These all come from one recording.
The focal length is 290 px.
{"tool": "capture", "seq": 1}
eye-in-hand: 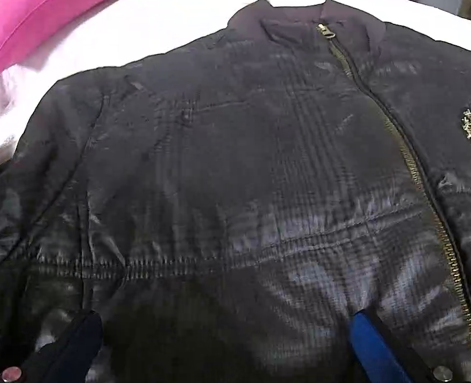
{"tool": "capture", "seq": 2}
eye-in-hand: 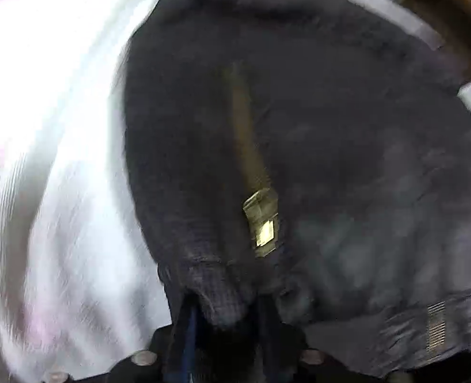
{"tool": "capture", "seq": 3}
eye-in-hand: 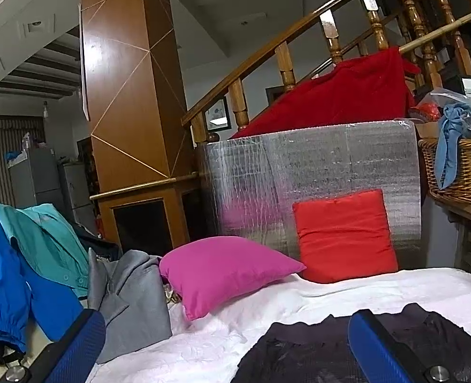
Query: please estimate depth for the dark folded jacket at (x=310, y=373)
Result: 44.3 centimetres
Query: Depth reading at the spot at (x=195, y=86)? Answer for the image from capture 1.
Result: 19.3 centimetres
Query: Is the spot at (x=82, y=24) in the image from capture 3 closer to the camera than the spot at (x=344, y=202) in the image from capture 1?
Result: no
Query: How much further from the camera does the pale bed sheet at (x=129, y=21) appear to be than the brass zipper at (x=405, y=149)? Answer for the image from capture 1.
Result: 20.5 centimetres
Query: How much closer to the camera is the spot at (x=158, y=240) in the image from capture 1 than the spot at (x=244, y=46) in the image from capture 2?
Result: 9.3 centimetres
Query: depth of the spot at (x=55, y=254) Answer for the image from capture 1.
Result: 11.7 centimetres
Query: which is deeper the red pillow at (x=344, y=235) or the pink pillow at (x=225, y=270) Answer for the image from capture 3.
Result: the red pillow
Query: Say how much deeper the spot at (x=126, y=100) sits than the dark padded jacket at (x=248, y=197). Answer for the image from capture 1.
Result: 5.8 centimetres
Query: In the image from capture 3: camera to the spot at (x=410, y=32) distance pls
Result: 224.6 centimetres
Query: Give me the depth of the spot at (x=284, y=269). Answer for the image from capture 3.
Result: 83.9 centimetres
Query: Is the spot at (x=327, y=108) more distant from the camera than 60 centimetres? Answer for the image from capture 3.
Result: yes
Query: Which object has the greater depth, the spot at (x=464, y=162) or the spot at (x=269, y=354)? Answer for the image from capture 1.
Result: the spot at (x=464, y=162)
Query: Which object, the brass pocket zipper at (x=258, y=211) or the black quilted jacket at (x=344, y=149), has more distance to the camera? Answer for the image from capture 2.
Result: the black quilted jacket
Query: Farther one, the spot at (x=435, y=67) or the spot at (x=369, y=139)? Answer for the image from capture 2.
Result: the spot at (x=435, y=67)
